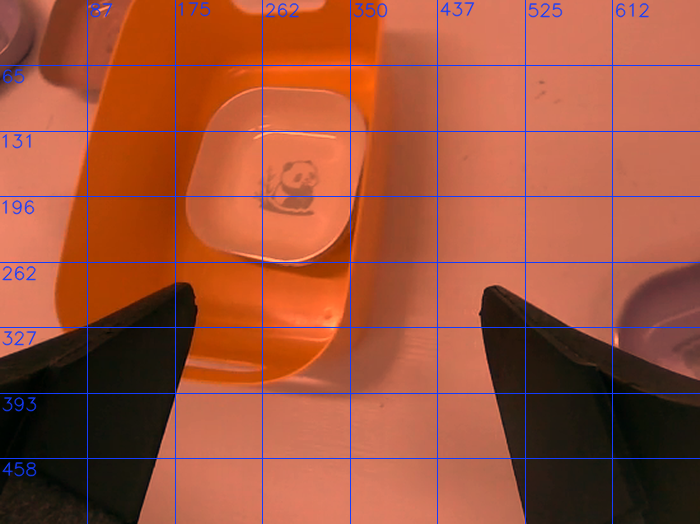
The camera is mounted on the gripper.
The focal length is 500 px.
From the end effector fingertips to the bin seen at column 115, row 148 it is 303 millimetres.
